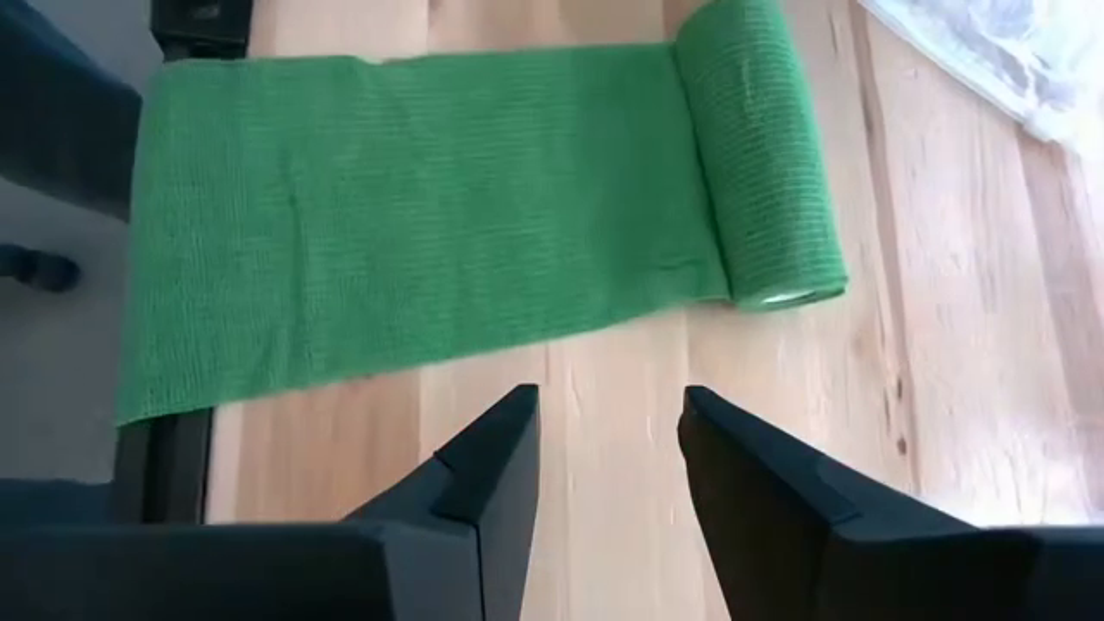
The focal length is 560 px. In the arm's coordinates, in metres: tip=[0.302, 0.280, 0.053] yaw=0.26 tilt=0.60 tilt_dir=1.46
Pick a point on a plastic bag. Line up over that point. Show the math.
Plastic bag: at (1018, 45)
Spot straight below the gripper: (547, 412)
Offset right in the picture ≈ 0.223 m
Offset up in the picture ≈ 0.167 m
Picture right, in the arm's axes = (cos(yaw), sin(yaw)) = (cos(0.26), sin(0.26)) = (0.966, 0.257)
Picture up, in the arm's axes = (-sin(yaw), cos(yaw)) = (-0.257, 0.966)
Move = offset right × picture right + offset up × picture up = 0.223 × (0.966, 0.257) + 0.167 × (-0.257, 0.966) = (0.172, 0.219) m
Target = tip + move = (0.302, 0.280) + (0.172, 0.219) = (0.474, 0.499) m
Length of the move = √(0.172² + 0.219²) = 0.278 m
Lined up before the move (within 0.02 m)? 0.278 ≥ 0.02, so no
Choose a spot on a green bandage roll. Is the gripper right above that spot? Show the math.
Green bandage roll: at (423, 209)
Spot straight below the gripper: (547, 412)
Offset right in the picture ≈ -0.039 m
Offset up in the picture ≈ 0.060 m
Picture right, in the arm's axes = (cos(yaw), sin(yaw)) = (cos(0.26), sin(0.26)) = (0.966, 0.257)
Picture up, in the arm's axes = (-sin(yaw), cos(yaw)) = (-0.257, 0.966)
Move = offset right × picture right + offset up × picture up = -0.039 × (0.966, 0.257) + 0.060 × (-0.257, 0.966) = (-0.053, 0.048) m
Target = tip + move = (0.302, 0.280) + (-0.053, 0.048) = (0.249, 0.328) m
Length of the move = √((-0.053)² + 0.048²) = 0.072 m
Lined up (within 0.02 m)? 0.072 ≥ 0.02, so no
